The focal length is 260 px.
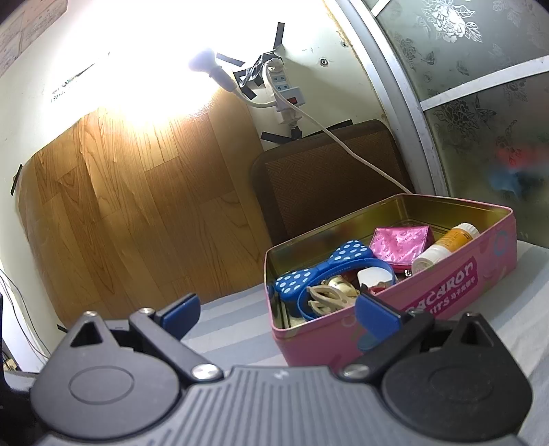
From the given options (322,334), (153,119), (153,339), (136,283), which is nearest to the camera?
(153,339)

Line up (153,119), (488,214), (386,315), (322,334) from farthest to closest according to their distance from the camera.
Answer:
(153,119)
(488,214)
(322,334)
(386,315)

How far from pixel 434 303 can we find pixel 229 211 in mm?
448

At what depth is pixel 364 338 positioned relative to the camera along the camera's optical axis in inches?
7.70

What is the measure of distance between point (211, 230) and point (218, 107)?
276 mm

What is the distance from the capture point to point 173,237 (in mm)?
534

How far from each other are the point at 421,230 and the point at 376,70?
44.1 cm

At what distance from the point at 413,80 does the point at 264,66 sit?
0.345m

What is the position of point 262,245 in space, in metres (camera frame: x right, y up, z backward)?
(-0.040, -0.022, -0.571)

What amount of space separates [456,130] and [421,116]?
10.1 centimetres

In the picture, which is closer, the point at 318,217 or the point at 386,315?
the point at 386,315

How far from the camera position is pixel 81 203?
48.2 cm

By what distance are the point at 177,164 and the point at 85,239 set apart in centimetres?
31.2

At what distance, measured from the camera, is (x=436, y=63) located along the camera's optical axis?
14.16 inches

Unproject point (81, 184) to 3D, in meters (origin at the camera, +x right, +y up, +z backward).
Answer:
(-0.489, 0.127, -0.473)

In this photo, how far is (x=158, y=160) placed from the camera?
0.493 m

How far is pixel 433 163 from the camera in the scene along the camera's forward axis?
52.2 centimetres

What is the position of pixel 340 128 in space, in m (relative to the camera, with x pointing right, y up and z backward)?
(0.138, 0.246, -0.537)

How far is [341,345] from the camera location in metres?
0.196

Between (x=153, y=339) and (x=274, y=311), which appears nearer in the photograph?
(x=153, y=339)

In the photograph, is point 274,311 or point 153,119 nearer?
point 274,311

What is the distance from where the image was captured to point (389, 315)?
3.77 inches

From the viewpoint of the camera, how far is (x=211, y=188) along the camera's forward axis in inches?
20.73
